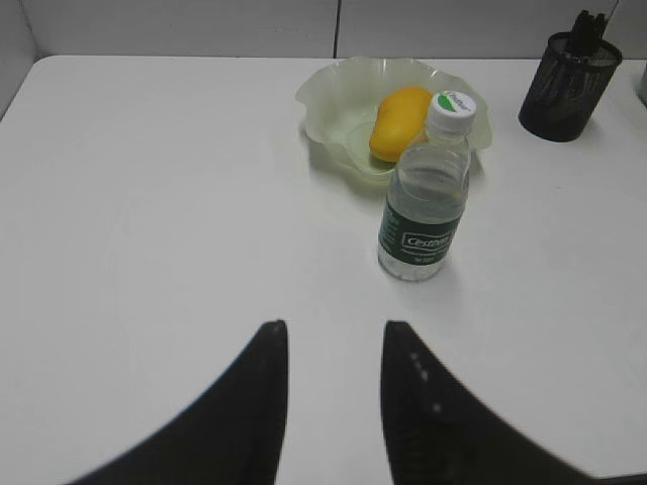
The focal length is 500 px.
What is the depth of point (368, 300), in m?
0.425
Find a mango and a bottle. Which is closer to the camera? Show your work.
Mango: pixel (402, 110), depth ≈ 53.5 cm
Bottle: pixel (430, 182), depth ≈ 36.4 cm
Comparison: 36.4 < 53.5
Answer: bottle
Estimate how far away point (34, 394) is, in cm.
35.0
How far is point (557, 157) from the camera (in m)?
0.586
